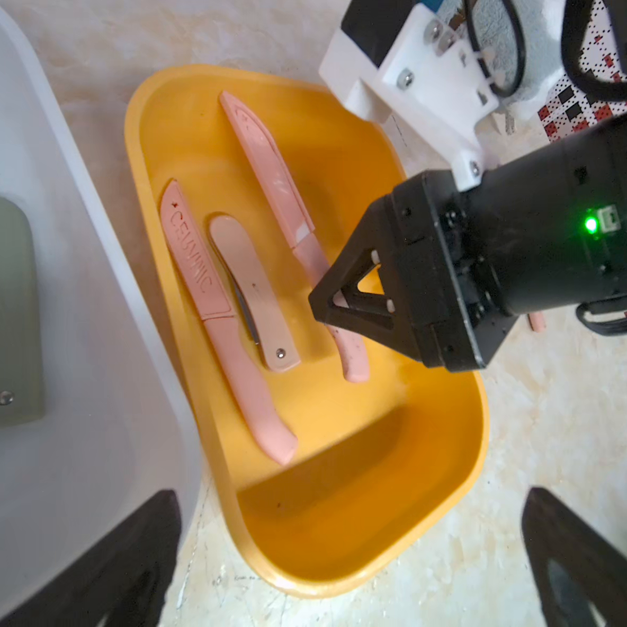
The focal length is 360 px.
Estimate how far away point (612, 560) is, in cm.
6.8
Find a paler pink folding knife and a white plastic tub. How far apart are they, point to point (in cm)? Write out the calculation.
Paler pink folding knife: pixel (251, 284), depth ≈ 22.6 cm
White plastic tub: pixel (99, 223), depth ≈ 13.7 cm
Difference across the image ≈ 3.9 cm
Depth difference = 22.6 - 13.7 = 8.9 cm
Distance = sqrt(difference across the image^2 + depth difference^2) = sqrt(3.9^2 + 8.9^2) = 9.7 cm
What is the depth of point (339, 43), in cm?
15.6
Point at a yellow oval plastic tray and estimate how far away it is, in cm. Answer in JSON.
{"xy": [468, 465], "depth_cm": 20.6}
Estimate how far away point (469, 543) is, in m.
0.264
